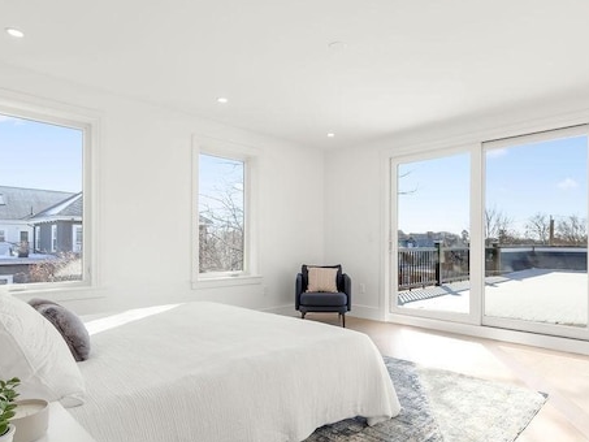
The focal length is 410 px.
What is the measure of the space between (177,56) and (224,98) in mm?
900

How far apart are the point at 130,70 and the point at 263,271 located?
2.84 metres

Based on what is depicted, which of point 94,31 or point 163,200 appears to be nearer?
point 94,31

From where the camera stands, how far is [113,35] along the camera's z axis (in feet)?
9.52

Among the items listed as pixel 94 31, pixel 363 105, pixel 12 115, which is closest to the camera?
pixel 94 31

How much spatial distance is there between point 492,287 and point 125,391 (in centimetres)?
421

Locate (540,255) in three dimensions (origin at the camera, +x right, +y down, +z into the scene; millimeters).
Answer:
(2614, 370, 4240)

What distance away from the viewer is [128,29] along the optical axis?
2.81 metres

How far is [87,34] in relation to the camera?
289cm

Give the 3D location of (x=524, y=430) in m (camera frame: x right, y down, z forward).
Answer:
(1.33, 1.21, 2.25)

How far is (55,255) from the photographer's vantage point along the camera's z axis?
3.84 metres

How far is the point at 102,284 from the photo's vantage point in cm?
388

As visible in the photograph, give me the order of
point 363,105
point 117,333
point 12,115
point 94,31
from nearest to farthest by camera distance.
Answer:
1. point 117,333
2. point 94,31
3. point 12,115
4. point 363,105

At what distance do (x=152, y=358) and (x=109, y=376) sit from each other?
25 centimetres

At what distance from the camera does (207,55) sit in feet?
10.4

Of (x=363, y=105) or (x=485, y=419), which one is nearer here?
(x=485, y=419)

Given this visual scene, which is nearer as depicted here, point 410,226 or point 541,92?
point 541,92

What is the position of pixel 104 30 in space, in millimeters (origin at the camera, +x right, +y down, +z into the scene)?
(-1272, -1274, 2831)

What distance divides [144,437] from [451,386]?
230 centimetres

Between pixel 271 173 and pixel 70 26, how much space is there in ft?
9.95

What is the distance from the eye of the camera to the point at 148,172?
4.26 meters

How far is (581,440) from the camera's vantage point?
7.03 feet

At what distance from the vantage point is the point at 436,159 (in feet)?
16.8
